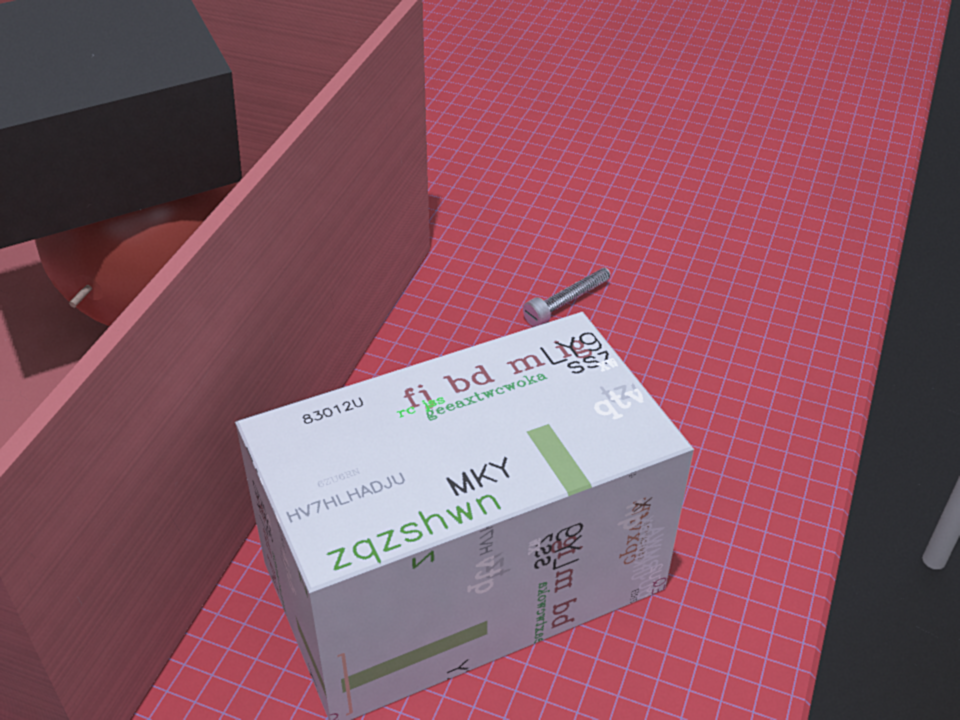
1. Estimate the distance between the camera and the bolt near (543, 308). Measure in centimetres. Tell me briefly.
Around 46.4 centimeters.
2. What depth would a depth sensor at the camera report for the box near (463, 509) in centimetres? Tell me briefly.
Close to 31.1 centimeters.
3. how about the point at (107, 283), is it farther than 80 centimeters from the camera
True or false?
false
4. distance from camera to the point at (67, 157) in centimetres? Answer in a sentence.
I'd say 36.3 centimeters.
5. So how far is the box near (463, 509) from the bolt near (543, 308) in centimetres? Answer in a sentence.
I get 16.8 centimeters.
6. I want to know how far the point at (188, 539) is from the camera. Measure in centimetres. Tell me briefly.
Around 34.8 centimeters.
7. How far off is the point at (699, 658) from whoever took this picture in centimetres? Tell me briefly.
Approximately 35.9 centimeters.
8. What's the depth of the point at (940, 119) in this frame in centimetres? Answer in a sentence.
The point at (940, 119) sits about 220.9 centimeters away.
